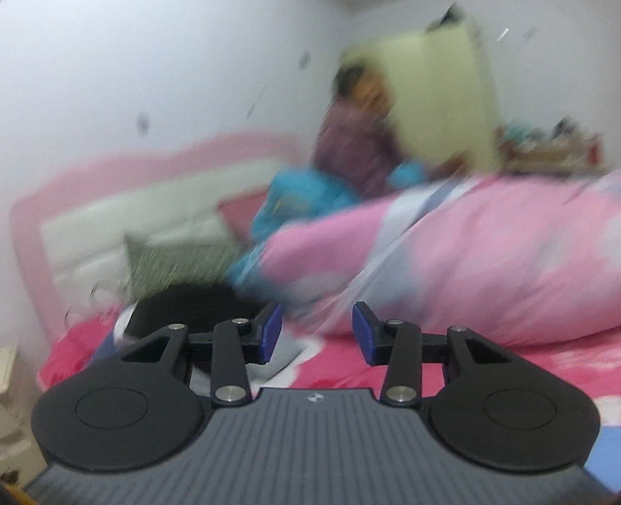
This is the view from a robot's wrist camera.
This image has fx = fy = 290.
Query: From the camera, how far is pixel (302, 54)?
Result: 1.71m.
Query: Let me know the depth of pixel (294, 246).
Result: 0.61m.
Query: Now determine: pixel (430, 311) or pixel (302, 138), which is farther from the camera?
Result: Pixel (302, 138).
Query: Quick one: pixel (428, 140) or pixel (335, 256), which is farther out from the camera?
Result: Pixel (428, 140).
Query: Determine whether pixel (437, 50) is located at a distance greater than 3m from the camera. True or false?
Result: False.
